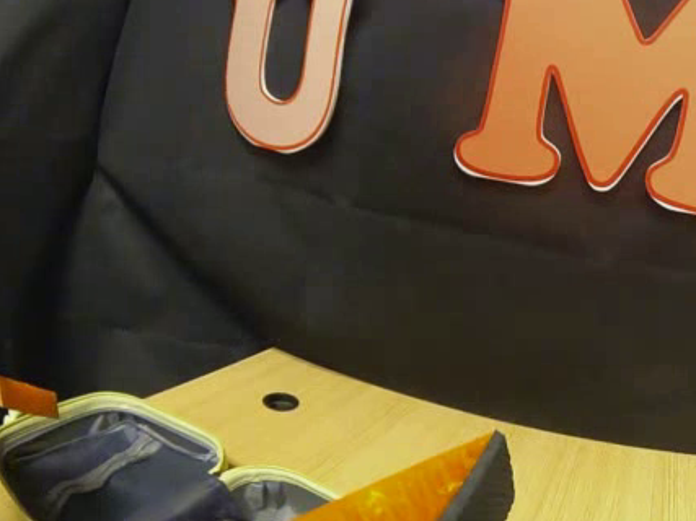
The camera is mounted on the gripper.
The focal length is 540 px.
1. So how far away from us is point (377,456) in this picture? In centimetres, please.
approximately 63.8 centimetres
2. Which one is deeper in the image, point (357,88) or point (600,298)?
point (357,88)
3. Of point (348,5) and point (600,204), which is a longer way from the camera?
point (348,5)
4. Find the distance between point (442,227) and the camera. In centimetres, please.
approximately 62.1 centimetres
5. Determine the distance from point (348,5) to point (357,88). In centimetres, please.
approximately 12.7 centimetres
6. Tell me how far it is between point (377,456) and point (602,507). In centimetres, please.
approximately 28.2 centimetres
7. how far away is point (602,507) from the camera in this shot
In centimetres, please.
approximately 49.3 centimetres
